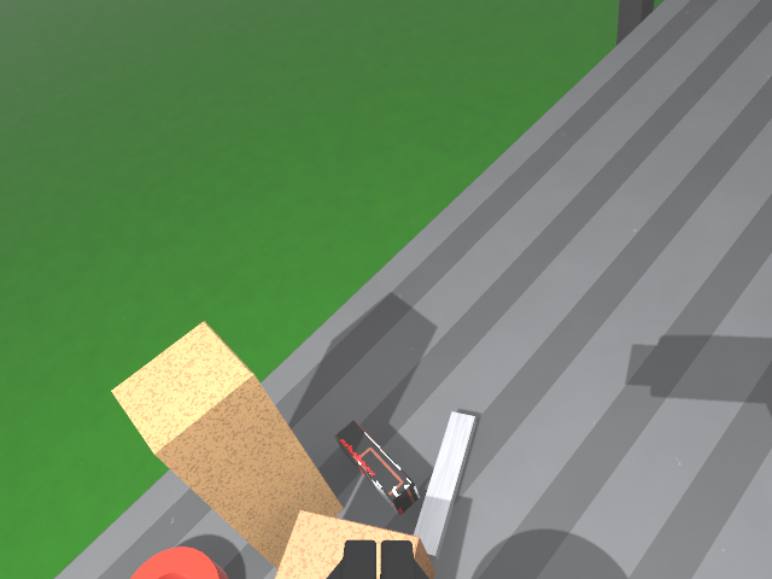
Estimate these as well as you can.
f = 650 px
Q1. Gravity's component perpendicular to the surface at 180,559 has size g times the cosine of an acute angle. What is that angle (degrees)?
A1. 0

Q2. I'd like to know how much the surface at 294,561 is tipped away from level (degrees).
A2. 0

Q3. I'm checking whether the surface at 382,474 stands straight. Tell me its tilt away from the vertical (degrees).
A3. 90

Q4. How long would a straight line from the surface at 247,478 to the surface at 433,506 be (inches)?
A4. 4.6

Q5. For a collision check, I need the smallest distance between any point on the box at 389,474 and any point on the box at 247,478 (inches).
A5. 0.9

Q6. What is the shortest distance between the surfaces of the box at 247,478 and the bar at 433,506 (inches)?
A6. 1.9

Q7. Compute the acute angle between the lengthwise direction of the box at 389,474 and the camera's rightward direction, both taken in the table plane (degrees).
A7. 50

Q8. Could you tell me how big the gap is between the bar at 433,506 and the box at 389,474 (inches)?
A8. 0.2

